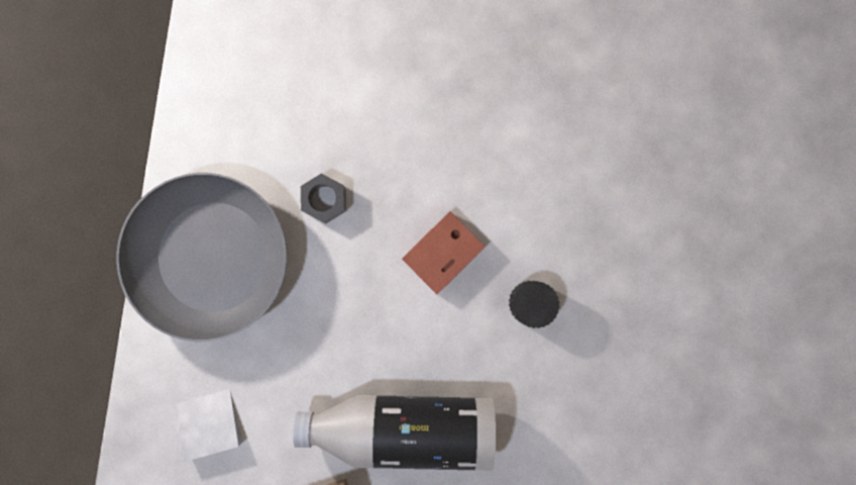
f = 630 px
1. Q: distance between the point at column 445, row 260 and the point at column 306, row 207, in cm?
13.3 centimetres
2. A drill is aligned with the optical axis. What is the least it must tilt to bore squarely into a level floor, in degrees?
2 deg
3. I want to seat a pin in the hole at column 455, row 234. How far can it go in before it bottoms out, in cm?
1.0 centimetres
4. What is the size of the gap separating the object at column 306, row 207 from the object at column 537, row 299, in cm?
16.9 centimetres
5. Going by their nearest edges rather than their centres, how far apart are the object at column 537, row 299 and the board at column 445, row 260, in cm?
4.6 centimetres
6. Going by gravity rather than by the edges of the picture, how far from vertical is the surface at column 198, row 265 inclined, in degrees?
90 deg
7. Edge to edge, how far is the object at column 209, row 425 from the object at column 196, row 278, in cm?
5.7 centimetres
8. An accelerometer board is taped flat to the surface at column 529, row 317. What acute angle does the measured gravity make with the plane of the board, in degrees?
90 deg
